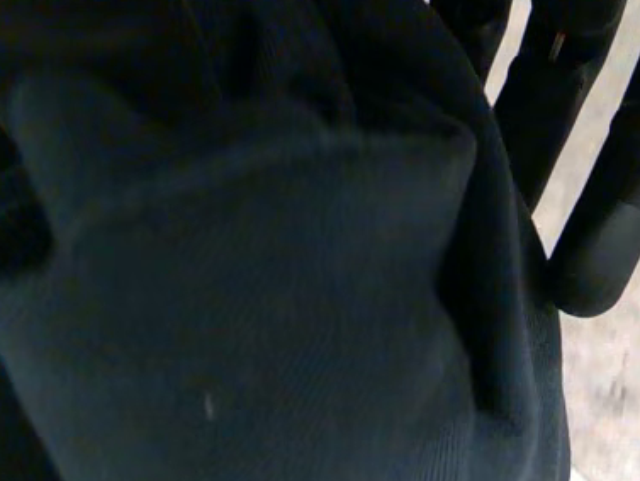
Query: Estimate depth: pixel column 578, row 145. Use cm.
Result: 57.3
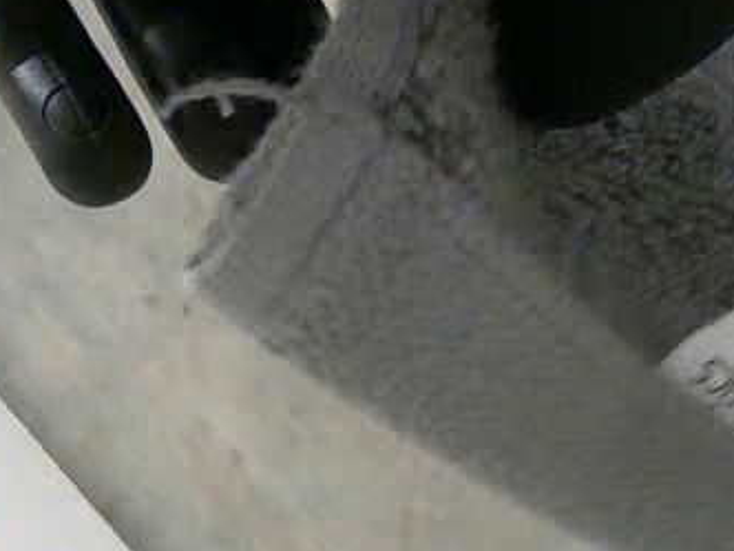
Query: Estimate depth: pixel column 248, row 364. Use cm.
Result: 63.9
